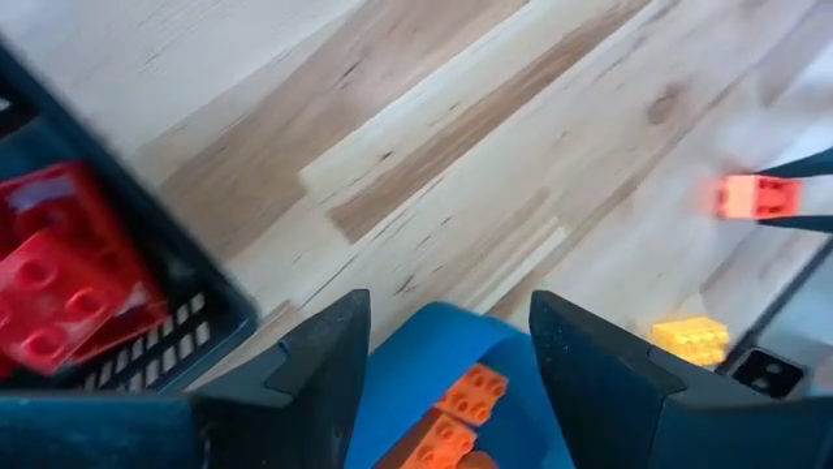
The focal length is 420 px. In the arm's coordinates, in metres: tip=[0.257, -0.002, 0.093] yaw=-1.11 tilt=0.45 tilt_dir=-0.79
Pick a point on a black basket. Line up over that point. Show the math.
Black basket: at (163, 358)
Where the gripper would land: (345, 235)
Offset right in the picture ≈ -0.079 m
Offset up in the picture ≈ -0.031 m
Picture right, in the arm's axes = (cos(yaw), sin(yaw)) = (cos(-1.11), sin(-1.11)) = (0.445, -0.896)
Picture up, in the arm's axes = (-sin(yaw), cos(yaw)) = (0.896, 0.445)
Move = offset right × picture right + offset up × picture up = -0.079 × (0.445, -0.896) + (-0.031) × (0.896, 0.445) = (-0.063, 0.057) m
Goal = tip + move = (0.257, -0.002) + (-0.063, 0.057) = (0.194, 0.055) m
Distance to move = √((-0.063)² + 0.057²) = 0.085 m
Lined up before moving (within 0.02 m)? 0.085 ≥ 0.02, so no
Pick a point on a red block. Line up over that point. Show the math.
Red block: at (61, 297)
Where the gripper would land: (345, 235)
Offset right in the picture ≈ -0.102 m
Offset up in the picture ≈ -0.002 m
Picture right, in the arm's axes = (cos(yaw), sin(yaw)) = (cos(-1.11), sin(-1.11)) = (0.445, -0.896)
Picture up, in the arm's axes = (-sin(yaw), cos(yaw)) = (0.896, 0.445)
Move = offset right × picture right + offset up × picture up = -0.102 × (0.445, -0.896) + (-0.002) × (0.896, 0.445) = (-0.047, 0.091) m
Goal = tip + move = (0.257, -0.002) + (-0.047, 0.091) = (0.210, 0.089) m
Distance to move = √((-0.047)² + 0.091²) = 0.102 m
Lined up before moving (within 0.02 m)? 0.102 ≥ 0.02, so no
